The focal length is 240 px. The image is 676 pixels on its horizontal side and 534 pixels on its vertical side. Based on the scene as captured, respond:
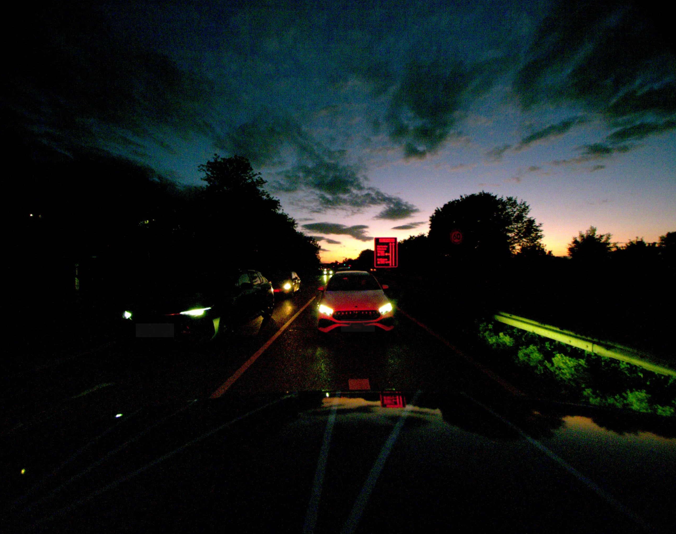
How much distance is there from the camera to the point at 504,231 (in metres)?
27.7

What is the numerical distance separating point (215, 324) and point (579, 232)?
4028 centimetres

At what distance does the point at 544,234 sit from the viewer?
26.8 meters

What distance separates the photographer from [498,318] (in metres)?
4.45

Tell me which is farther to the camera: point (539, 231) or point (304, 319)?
point (539, 231)

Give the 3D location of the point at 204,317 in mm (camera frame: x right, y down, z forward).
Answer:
(-2417, 908, 4334)

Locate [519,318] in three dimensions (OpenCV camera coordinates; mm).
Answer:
(3316, 940, 4330)

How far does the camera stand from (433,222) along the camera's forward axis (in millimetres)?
39550

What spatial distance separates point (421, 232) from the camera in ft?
187

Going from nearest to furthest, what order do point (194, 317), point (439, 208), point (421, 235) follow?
point (194, 317), point (439, 208), point (421, 235)

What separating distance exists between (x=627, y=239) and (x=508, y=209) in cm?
4478

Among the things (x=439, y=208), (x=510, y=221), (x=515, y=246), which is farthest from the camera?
(x=439, y=208)

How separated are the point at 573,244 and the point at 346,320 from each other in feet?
127

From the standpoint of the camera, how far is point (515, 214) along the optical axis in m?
27.6

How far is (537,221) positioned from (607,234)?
8541mm

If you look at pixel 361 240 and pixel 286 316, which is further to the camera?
pixel 361 240

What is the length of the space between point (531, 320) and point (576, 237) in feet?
123

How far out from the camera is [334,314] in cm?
503

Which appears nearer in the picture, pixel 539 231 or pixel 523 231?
pixel 539 231

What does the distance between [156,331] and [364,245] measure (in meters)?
23.3

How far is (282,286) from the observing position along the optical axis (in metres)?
13.2

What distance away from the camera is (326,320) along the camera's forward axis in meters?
5.15

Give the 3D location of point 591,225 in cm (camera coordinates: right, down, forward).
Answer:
(3075, -504, 2896)
